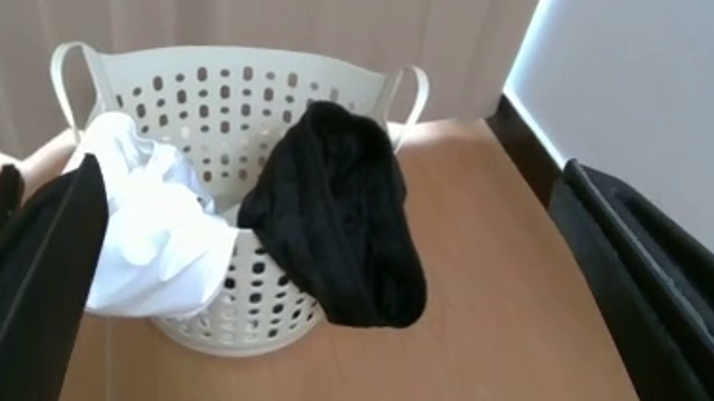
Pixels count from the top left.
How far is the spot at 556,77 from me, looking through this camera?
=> 123.2 cm
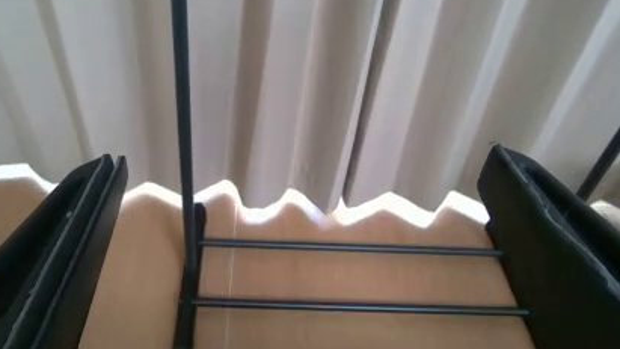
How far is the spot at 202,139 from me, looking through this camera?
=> 115.2 cm
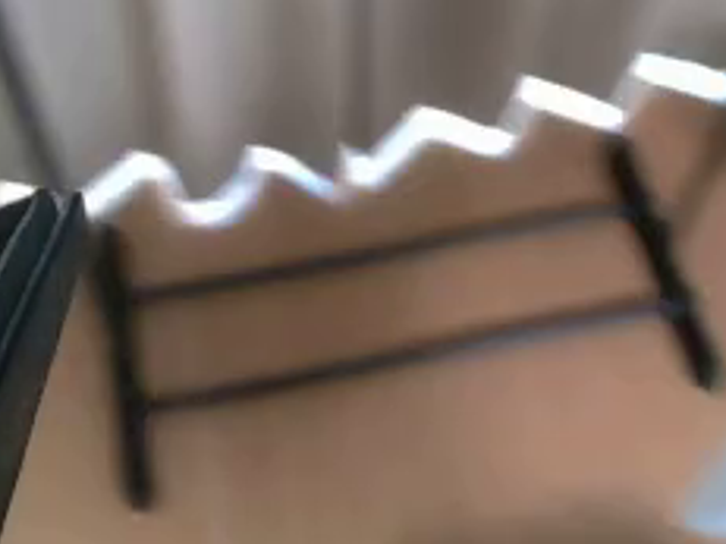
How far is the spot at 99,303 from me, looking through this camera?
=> 139.1 cm
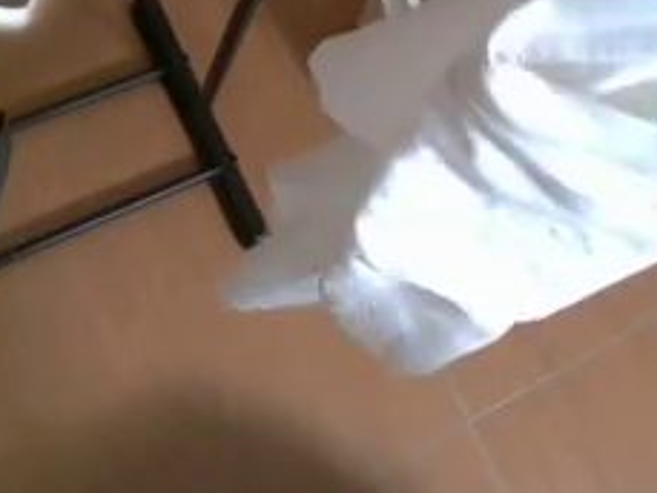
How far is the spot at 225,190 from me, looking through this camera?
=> 129.8 cm
